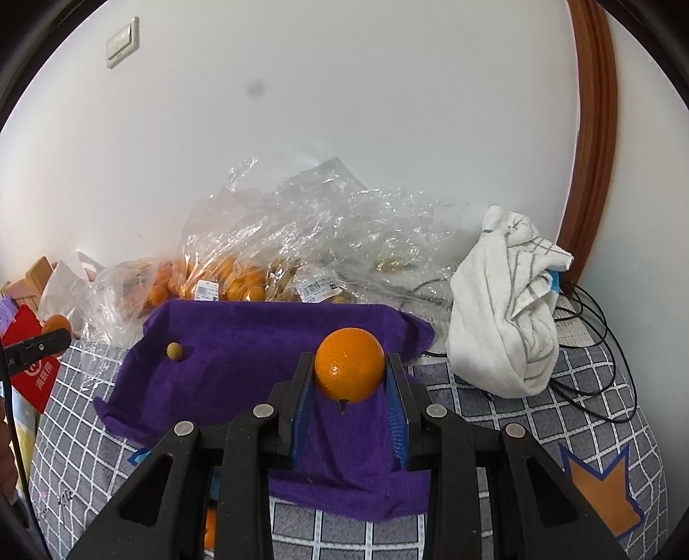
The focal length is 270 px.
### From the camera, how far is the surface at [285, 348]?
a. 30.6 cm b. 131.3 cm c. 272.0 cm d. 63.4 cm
a. 30.6 cm

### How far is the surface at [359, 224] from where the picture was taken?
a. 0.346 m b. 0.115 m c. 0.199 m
a. 0.346 m

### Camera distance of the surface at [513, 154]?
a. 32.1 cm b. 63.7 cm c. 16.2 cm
a. 32.1 cm

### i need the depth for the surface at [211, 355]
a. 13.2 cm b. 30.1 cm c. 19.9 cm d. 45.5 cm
b. 30.1 cm

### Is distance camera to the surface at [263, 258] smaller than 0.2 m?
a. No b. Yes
a. No

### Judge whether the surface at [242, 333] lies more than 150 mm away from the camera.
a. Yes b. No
a. Yes

